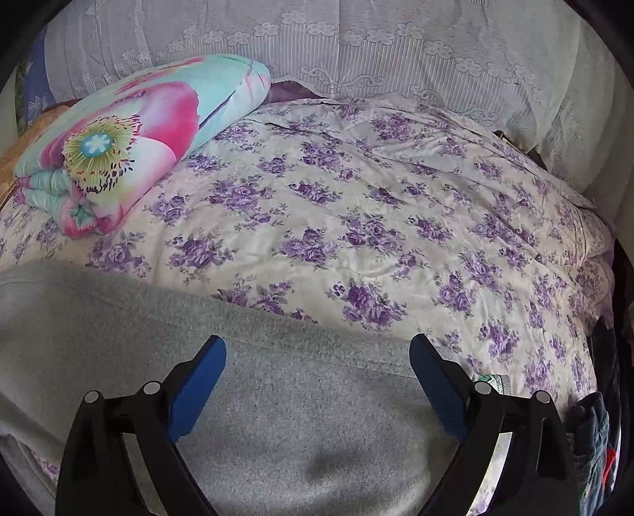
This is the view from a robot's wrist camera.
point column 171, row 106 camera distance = 0.199m
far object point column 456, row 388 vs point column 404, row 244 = point column 404, row 244
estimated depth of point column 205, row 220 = 0.229m
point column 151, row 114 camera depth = 0.178m
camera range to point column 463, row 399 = 0.063m
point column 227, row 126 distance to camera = 0.339m
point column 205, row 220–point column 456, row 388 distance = 0.249m
